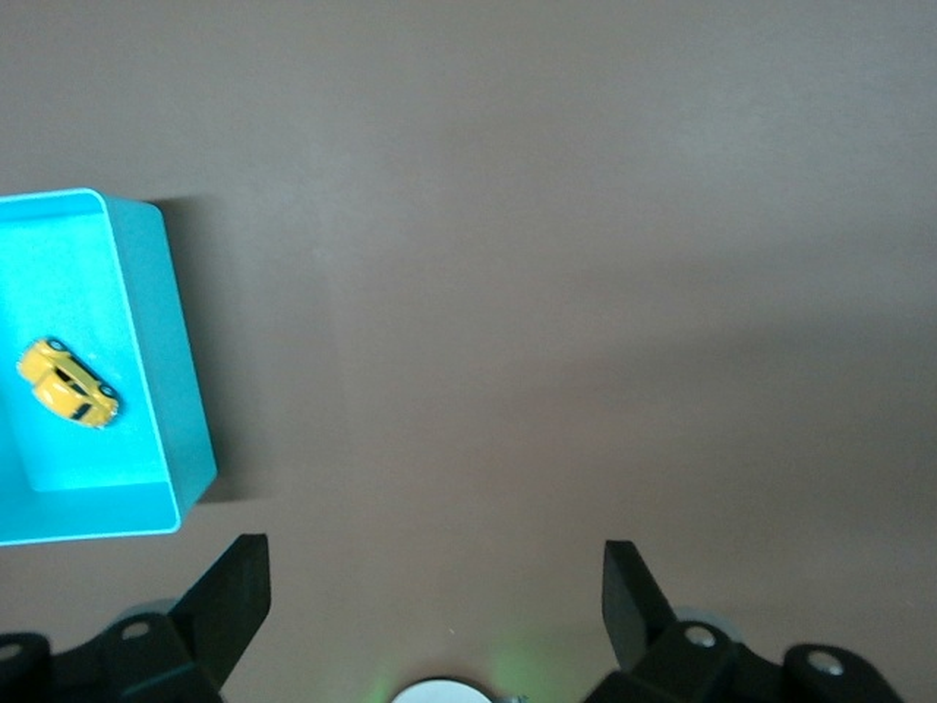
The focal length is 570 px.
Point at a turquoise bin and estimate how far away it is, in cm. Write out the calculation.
Pixel: (85, 264)
Endpoints: (108, 196), (108, 536)
Size in pixels = 536 - 196 = 340 px
True size ≈ 32.6 cm
Depth = focal length × true size / size in pixels = 570 × 32.6 / 340 = 54.7 cm
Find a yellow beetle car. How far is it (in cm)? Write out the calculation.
Pixel: (66, 387)
Endpoints: (27, 350), (106, 422)
Size in pixels = √((106 - 27)² + (422 - 350)²) = 107 px
True size ≈ 10.8 cm
Depth = focal length × true size / size in pixels = 570 × 10.8 / 107 = 57.5 cm
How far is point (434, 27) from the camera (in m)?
0.529
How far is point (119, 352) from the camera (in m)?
0.610
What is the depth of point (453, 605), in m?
0.672
